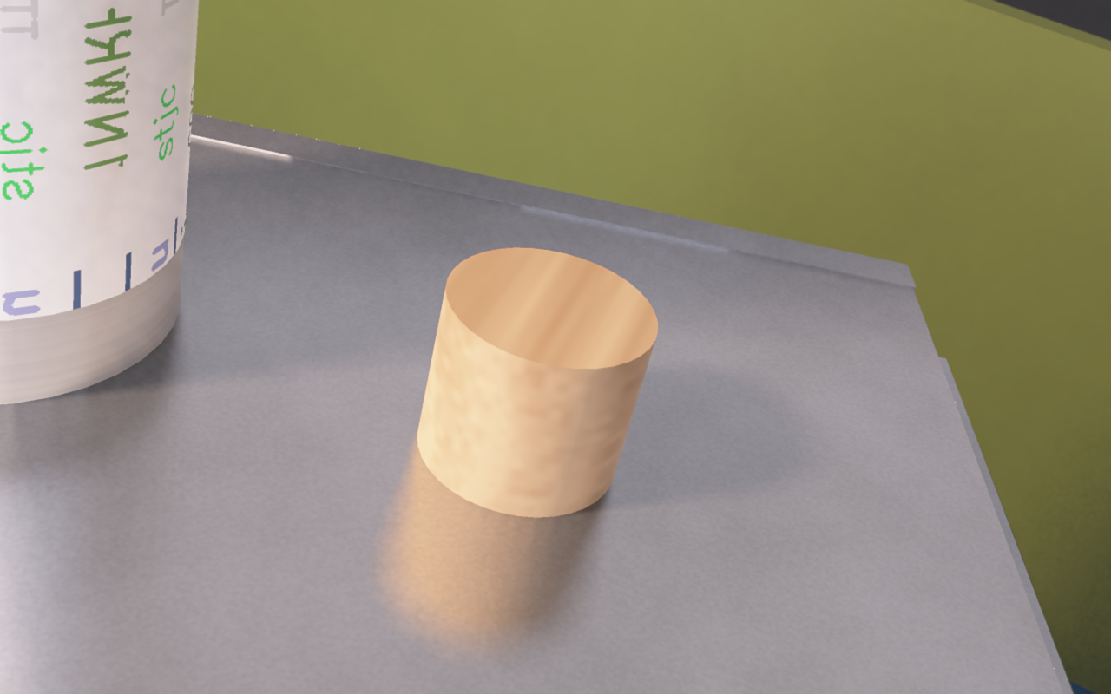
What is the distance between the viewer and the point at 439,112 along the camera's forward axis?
33.38 inches

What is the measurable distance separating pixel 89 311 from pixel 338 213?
7.5cm

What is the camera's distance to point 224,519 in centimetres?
17.9

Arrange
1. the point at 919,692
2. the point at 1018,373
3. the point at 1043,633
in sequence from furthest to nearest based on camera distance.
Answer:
1. the point at 1018,373
2. the point at 1043,633
3. the point at 919,692

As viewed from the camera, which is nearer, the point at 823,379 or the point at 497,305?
the point at 497,305

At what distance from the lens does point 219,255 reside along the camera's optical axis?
0.767 feet

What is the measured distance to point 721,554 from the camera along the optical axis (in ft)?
0.639

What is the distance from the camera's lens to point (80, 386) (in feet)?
0.639

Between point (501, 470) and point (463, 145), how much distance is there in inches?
26.84

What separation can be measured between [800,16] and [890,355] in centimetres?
49.9

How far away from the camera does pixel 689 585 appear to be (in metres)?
0.188

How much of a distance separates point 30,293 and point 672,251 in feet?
0.444

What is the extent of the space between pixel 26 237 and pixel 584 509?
89 millimetres

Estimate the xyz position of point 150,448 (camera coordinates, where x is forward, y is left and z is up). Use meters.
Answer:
(0.188, 0.059, -0.015)

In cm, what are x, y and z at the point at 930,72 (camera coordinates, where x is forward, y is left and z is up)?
(69.4, -20.3, 14.9)

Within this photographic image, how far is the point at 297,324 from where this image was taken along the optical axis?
0.726 feet

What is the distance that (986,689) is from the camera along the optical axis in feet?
0.600

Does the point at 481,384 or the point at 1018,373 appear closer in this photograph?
the point at 481,384

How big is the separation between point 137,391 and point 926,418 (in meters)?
0.140

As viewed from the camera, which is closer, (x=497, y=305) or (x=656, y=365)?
(x=497, y=305)

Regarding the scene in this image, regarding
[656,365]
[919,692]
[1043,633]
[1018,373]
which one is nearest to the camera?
[919,692]

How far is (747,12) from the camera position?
28.57 inches

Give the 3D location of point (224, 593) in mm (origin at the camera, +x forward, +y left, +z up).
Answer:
(168, 43, -32)
